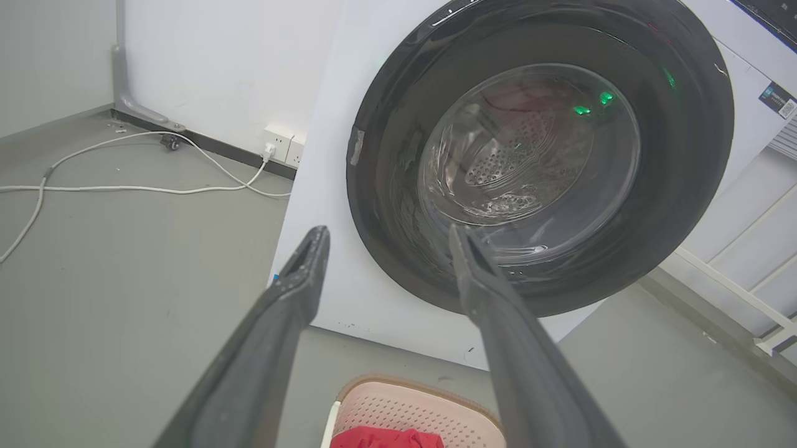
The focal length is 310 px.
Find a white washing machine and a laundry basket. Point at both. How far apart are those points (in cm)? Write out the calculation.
White washing machine: pixel (524, 119), depth: about 42.5 cm
Laundry basket: pixel (383, 402), depth: about 48.8 cm
Gap in the image plane: about 48.3 cm
Depth gap = 48.8 - 42.5 = 6.3 cm
Distance = sqrt(gap in the image plane^2 + depth gap^2) = sqrt(48.3^2 + 6.3^2) = 48.7 cm
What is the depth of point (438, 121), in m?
0.401
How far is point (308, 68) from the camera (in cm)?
91.2
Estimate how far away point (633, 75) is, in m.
0.343
